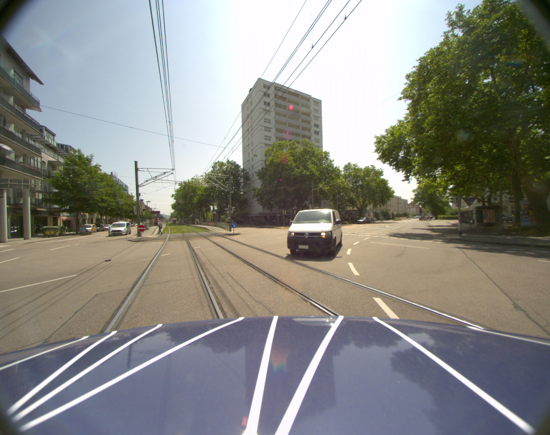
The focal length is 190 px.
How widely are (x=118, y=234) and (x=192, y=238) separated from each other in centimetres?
1292

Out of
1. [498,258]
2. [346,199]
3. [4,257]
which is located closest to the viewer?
[498,258]

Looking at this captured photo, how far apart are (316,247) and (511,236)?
1633cm

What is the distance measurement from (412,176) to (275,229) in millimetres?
22422

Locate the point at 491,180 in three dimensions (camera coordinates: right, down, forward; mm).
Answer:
(34496, -6242, 30852)

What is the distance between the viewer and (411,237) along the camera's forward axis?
1477cm

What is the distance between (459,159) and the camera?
82.2 ft

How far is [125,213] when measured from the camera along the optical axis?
6238cm

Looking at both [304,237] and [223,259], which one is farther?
[223,259]

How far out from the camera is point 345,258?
7.61 metres

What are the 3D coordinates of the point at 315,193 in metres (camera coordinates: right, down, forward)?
(8.37, -5.54, 40.73)

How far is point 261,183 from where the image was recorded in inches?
2406

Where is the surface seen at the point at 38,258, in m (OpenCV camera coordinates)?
(-12.58, 2.07, 10.23)

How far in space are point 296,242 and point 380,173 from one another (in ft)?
208

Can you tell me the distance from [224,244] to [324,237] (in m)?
7.38

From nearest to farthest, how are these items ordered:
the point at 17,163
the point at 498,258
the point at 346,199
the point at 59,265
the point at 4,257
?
the point at 498,258, the point at 59,265, the point at 4,257, the point at 17,163, the point at 346,199

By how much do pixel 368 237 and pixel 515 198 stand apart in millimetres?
20154

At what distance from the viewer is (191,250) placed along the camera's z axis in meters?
10.7

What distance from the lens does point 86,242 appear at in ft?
58.2

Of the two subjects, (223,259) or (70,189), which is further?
(70,189)

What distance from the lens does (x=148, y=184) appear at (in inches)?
825

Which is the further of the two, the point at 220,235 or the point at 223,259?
the point at 220,235

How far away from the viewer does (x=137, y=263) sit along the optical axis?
7826 millimetres
